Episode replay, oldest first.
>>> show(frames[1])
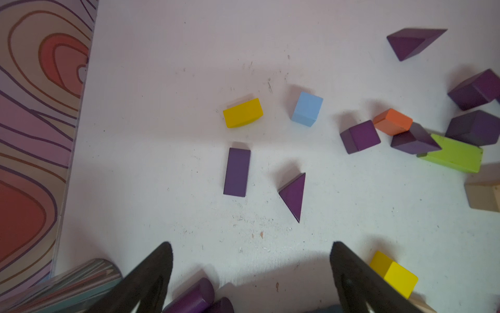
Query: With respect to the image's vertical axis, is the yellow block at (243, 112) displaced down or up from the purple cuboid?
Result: Up
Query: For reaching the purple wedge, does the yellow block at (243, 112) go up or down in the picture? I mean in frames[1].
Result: Down
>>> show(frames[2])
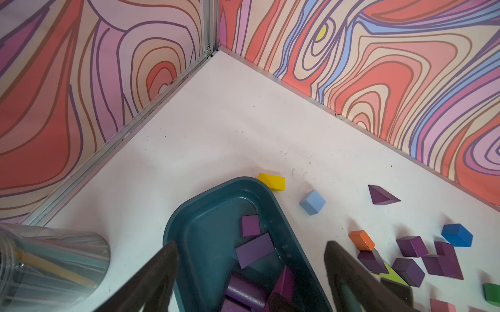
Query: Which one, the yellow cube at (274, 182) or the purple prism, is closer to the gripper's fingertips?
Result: The purple prism
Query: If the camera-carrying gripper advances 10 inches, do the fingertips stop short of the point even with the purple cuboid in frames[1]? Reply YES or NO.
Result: NO
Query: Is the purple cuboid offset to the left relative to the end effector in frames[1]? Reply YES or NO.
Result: YES
